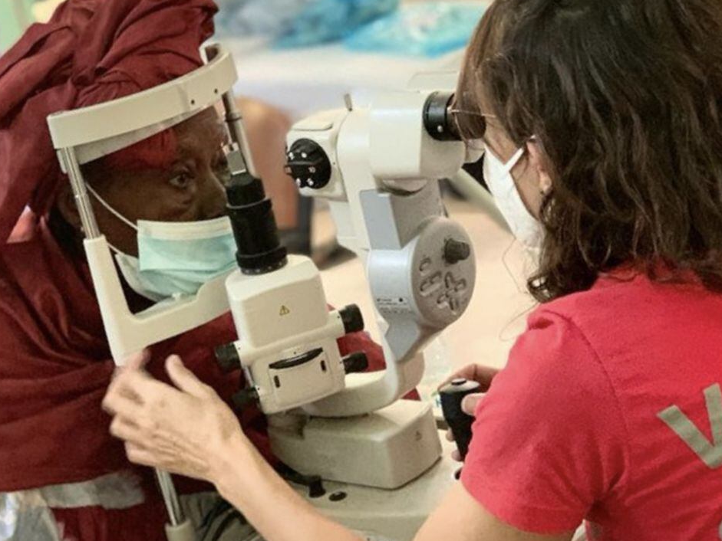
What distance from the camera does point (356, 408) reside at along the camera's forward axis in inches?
49.3

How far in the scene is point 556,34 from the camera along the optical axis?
3.03 ft

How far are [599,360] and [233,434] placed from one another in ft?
1.23

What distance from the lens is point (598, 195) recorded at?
3.09 ft

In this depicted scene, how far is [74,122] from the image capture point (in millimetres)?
1117

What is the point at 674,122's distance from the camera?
0.92m

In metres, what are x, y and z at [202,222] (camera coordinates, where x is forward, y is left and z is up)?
(1.24, 0.16, 0.05)

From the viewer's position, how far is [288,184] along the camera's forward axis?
3.33m

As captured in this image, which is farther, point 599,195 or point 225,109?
point 225,109

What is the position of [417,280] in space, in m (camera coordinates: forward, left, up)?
(1.16, -0.05, -0.01)

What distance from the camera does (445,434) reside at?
52.9 inches

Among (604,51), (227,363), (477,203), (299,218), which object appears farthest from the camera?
(299,218)

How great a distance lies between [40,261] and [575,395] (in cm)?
63

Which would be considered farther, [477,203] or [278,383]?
[477,203]

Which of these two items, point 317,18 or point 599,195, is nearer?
point 599,195

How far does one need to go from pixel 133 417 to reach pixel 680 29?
0.62 meters

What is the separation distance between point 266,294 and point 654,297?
0.36m

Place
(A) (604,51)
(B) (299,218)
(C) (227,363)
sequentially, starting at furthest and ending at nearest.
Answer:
1. (B) (299,218)
2. (C) (227,363)
3. (A) (604,51)

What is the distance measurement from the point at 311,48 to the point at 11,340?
7.83 feet

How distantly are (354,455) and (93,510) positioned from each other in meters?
0.27

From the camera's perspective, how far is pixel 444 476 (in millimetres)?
1250

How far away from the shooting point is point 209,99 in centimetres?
120

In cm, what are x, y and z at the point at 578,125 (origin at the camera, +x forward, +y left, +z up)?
(93, -17, 11)
